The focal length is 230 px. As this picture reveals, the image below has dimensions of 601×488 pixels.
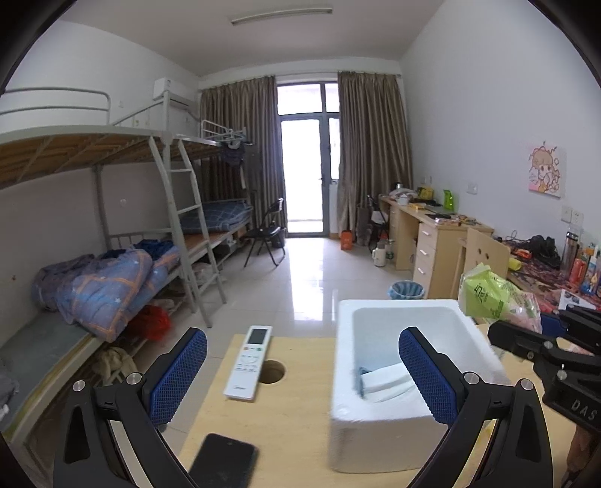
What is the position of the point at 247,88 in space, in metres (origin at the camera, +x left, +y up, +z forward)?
(0.863, 2.753, 2.839)

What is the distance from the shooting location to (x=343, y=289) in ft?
7.006

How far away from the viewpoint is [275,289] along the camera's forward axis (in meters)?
2.177

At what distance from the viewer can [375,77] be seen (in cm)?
261.6

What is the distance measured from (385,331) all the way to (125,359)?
1.517 meters

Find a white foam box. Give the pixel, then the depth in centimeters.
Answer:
(376, 443), 14.8 centimeters

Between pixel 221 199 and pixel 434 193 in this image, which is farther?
pixel 221 199

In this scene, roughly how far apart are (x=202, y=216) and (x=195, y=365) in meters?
1.840

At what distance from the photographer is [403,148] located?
295.6cm

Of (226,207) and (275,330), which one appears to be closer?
(275,330)

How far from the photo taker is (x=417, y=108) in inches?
94.25

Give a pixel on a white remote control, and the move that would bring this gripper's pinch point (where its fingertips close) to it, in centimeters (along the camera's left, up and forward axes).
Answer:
(248, 363), offset (9.4, -14.4, 24.0)

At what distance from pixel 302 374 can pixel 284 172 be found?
349.8cm

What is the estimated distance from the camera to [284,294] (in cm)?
208.7

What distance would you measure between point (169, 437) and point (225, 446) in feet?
3.139

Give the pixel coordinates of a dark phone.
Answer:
(222, 462)

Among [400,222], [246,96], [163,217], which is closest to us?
[400,222]

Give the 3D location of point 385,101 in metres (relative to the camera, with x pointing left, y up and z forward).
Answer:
(-1.278, 2.448, 2.741)

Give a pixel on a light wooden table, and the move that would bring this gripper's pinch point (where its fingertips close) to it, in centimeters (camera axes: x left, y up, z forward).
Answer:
(301, 424), offset (0.1, -20.0, 14.3)

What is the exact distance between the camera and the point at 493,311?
111mm

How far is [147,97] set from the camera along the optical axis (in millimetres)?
1841
